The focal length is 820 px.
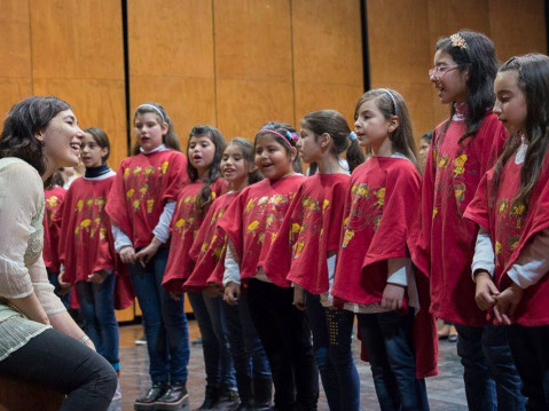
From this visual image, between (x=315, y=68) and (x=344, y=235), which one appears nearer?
(x=344, y=235)

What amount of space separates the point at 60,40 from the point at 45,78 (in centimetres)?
37

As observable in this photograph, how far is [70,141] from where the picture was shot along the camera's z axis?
2.70 m

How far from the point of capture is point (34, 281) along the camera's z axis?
2.67 m

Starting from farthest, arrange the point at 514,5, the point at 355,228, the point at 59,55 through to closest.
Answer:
the point at 514,5 → the point at 59,55 → the point at 355,228

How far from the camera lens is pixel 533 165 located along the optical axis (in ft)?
7.74

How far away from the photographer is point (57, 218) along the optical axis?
17.5 ft

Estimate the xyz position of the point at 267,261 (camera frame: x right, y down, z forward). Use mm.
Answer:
(-30, 242, 3510)

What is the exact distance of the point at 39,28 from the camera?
711cm

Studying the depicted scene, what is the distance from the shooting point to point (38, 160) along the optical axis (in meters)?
2.64

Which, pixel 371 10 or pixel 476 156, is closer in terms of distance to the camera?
pixel 476 156

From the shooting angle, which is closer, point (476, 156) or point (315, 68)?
point (476, 156)

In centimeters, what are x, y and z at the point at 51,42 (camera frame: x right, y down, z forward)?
(-196, -143, 716)

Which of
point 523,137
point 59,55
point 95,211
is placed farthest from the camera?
point 59,55

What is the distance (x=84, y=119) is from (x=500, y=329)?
17.8 feet

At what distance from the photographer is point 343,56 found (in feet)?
26.9

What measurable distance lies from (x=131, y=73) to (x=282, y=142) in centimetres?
405

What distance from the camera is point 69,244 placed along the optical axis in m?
4.85

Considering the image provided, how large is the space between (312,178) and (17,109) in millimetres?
1304

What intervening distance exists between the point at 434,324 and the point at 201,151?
187 centimetres

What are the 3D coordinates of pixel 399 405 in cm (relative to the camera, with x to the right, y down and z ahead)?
(45, 72, 294)

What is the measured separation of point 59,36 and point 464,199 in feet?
17.7

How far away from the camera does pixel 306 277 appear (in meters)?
3.27
